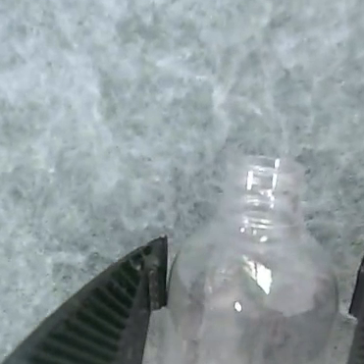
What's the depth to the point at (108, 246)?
Approximately 13 cm.
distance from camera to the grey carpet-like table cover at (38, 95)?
13 cm, roughly.
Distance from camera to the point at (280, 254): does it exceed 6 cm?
yep
